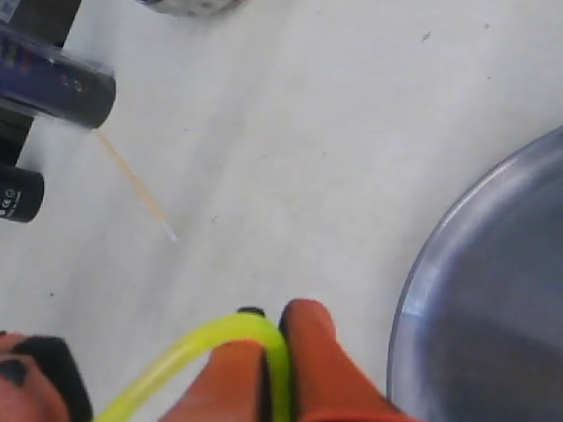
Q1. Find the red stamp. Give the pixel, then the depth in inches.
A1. I'd need a view that shows the red stamp, and this one doesn't.

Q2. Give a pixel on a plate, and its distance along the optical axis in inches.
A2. (530, 342), 10.2 inches

